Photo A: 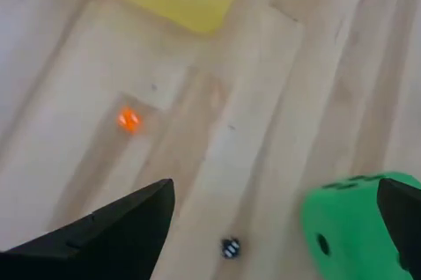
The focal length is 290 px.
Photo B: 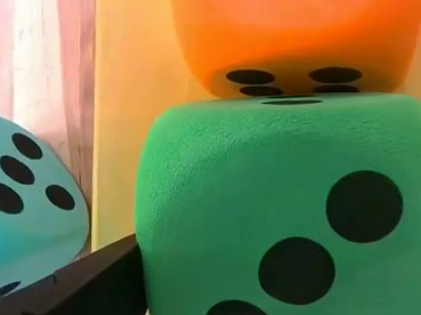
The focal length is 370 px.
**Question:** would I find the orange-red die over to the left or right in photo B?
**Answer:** Right

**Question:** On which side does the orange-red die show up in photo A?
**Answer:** Left

